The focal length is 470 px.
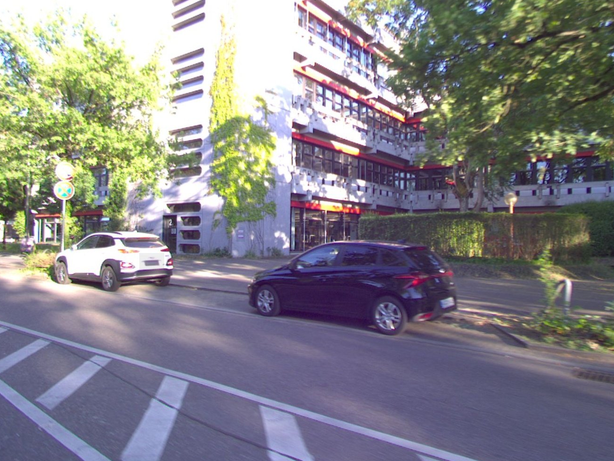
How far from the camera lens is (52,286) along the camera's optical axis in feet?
43.9

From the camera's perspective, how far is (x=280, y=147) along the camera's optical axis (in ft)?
88.3

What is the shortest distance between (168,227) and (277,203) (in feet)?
21.9

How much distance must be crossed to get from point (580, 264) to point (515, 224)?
2.53 m

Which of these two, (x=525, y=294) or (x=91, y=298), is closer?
(x=91, y=298)

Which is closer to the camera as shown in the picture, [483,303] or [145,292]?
[483,303]

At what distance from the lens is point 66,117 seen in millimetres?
14437

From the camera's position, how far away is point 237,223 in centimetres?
2414

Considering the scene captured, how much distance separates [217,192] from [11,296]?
569 inches

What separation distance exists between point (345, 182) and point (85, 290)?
24159 mm

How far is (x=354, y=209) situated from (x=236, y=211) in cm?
1321

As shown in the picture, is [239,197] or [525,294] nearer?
[525,294]

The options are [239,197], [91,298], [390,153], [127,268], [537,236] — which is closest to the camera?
[91,298]

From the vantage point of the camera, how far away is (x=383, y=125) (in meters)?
43.9

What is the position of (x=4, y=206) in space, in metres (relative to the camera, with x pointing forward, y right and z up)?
(31.55, -20.68, 1.58)

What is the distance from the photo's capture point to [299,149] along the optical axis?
32956 millimetres

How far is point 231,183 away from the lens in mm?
23881

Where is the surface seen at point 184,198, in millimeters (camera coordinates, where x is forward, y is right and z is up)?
(26069, -6884, 1755)

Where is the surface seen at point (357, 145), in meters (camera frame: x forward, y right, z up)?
(35.32, 3.80, 6.28)

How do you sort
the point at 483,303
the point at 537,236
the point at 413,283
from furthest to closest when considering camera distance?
the point at 537,236 → the point at 483,303 → the point at 413,283

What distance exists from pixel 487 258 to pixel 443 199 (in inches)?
926

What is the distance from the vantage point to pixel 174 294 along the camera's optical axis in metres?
11.9

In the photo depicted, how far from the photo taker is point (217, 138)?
80.9 ft
